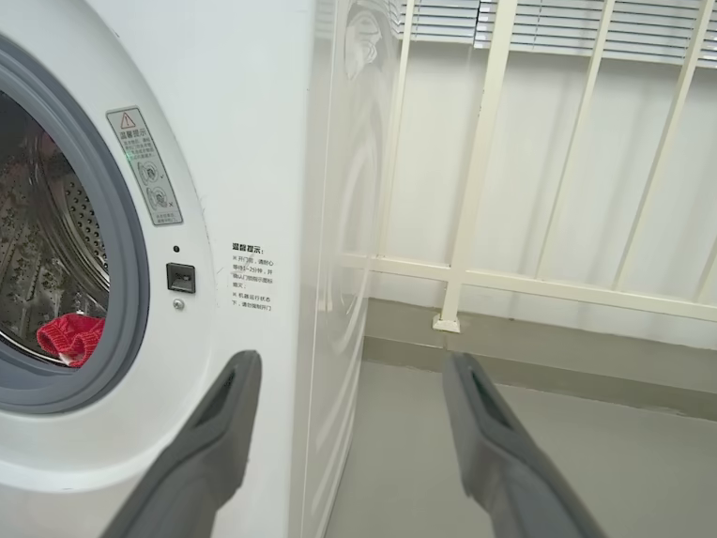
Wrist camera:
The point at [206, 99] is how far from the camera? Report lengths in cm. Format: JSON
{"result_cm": 27.8}
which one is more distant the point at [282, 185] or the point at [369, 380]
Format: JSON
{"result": "point at [369, 380]"}
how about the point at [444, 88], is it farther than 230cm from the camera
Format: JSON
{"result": false}
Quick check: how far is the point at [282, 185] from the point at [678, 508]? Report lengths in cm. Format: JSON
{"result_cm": 90.2}
